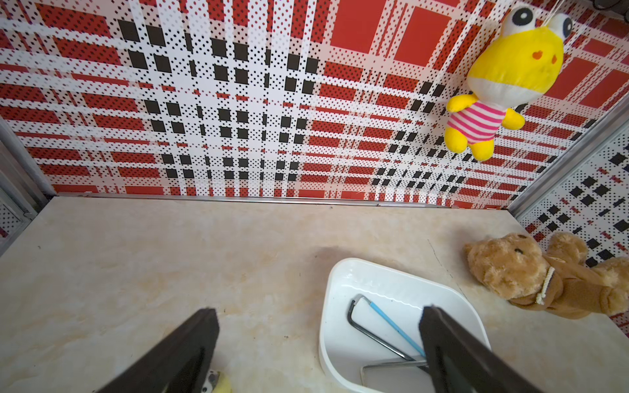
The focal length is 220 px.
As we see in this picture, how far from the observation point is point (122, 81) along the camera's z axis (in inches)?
12.92

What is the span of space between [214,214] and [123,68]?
10.07 inches

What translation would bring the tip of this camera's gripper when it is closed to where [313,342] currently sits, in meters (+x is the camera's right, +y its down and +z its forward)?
(-0.005, 0.155, 0.230)

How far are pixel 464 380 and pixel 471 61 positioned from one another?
0.50 metres

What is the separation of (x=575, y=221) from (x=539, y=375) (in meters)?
0.46

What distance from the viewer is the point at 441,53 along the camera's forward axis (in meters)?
0.39

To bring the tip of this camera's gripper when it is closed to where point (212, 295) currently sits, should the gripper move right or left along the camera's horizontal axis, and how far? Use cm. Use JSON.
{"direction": "left", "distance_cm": 16.1}

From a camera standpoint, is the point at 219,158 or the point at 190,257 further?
the point at 219,158

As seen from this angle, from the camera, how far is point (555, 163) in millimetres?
628

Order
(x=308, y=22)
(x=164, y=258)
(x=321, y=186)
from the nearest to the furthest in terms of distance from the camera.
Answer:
(x=308, y=22) < (x=164, y=258) < (x=321, y=186)

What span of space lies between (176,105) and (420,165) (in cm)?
54.9

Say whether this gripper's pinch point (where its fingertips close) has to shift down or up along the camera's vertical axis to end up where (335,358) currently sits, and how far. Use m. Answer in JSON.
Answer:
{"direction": "down", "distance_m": 0.172}

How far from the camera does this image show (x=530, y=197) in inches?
26.93

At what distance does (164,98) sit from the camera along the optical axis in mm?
356

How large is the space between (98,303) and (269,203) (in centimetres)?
30.2

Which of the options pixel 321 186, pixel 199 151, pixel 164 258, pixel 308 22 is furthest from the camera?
pixel 321 186

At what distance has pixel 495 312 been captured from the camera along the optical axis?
42.6cm

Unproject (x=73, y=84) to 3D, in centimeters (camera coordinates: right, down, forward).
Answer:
(-35.5, -14.9, 32.0)

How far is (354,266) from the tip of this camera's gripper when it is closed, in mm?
290

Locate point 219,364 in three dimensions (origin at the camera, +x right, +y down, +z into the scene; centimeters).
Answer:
(-12.6, 20.7, 28.5)

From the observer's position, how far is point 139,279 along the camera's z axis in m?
0.34

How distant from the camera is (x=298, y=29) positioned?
1.062ft

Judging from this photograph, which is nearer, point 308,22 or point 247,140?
point 308,22

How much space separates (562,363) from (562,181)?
47.7 cm

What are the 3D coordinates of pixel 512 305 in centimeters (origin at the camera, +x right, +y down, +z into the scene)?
(40.0, 21.2, 44.7)

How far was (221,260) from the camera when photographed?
38.3 cm

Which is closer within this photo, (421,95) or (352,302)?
(352,302)
